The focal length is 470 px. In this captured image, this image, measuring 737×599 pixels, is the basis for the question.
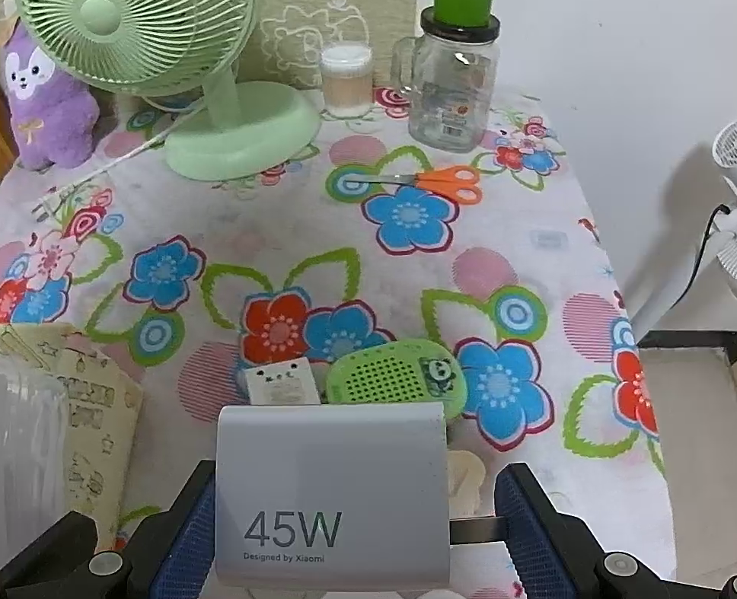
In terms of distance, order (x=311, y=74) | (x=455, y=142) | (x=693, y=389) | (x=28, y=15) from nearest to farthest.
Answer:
(x=28, y=15) → (x=455, y=142) → (x=311, y=74) → (x=693, y=389)

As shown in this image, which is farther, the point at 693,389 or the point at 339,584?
the point at 693,389

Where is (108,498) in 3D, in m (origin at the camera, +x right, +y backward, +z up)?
(-0.166, -0.245, -0.122)

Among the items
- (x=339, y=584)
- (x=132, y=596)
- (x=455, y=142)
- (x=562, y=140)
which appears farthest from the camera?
(x=562, y=140)

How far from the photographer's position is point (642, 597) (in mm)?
57

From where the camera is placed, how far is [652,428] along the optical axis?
0.296m

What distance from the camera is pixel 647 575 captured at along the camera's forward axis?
0.204 ft

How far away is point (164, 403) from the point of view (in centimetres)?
31.1

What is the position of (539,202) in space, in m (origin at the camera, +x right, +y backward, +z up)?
(0.163, -0.425, 0.096)

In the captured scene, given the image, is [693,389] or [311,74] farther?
[693,389]

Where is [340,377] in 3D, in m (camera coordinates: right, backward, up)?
(-0.019, -0.313, -0.052)

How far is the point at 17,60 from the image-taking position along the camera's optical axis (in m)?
0.385

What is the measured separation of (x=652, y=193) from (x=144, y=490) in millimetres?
817

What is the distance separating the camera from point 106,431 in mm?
255

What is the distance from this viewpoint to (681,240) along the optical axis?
76.6cm

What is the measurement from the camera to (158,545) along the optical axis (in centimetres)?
7.5

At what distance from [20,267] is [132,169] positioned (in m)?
0.167

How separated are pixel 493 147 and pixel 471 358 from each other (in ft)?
0.849

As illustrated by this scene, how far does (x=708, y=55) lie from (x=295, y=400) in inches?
26.88

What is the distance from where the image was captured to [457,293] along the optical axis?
1.189 feet

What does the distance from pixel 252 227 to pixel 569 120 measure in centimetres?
46.6

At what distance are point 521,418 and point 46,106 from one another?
581 mm
